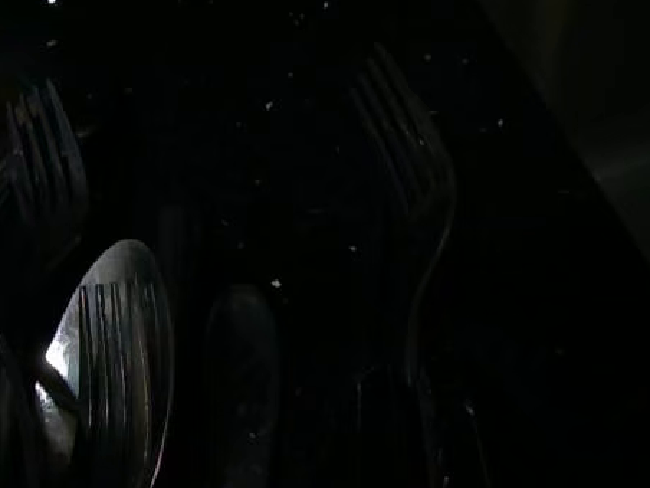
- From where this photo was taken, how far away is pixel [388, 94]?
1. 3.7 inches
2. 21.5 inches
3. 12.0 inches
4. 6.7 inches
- 4
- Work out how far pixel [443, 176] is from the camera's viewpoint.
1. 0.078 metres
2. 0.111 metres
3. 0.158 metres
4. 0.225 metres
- 3
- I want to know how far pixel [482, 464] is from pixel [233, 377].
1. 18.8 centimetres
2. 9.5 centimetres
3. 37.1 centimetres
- 2
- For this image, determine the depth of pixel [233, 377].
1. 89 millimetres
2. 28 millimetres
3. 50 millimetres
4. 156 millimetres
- 4
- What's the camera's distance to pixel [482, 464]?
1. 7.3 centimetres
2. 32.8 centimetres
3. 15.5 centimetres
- 1
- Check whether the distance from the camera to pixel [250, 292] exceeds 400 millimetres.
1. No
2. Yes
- 1
